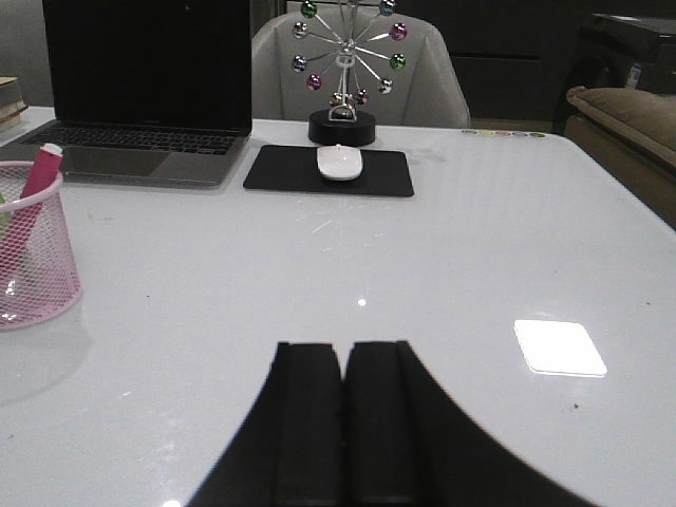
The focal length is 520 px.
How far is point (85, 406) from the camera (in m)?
0.324
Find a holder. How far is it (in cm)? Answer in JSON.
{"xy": [40, 285], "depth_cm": 38.5}
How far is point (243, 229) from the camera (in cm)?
53.3
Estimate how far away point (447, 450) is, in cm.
7.7
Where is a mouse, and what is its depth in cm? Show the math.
Location: (339, 163)
Edge pixels: (317, 162), (361, 162)
Apparent span = 361 − 317 = 44 px
Actual span ≈ 5.6 cm
Depth = focal length × actual span / apparent span = 520 × 5.6 / 44 = 66.2 cm
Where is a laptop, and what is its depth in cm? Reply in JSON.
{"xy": [151, 74], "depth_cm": 77.2}
